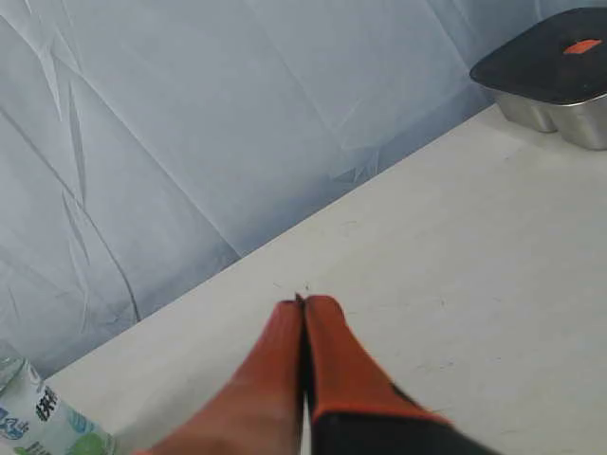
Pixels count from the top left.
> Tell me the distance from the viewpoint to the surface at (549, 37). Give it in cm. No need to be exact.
59 cm.
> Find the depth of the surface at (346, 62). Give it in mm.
684 mm.
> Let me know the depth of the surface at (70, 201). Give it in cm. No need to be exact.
72 cm.
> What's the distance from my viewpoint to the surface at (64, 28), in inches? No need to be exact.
25 in.
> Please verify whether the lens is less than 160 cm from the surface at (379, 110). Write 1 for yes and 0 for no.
1
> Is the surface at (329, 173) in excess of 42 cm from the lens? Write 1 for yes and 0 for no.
1
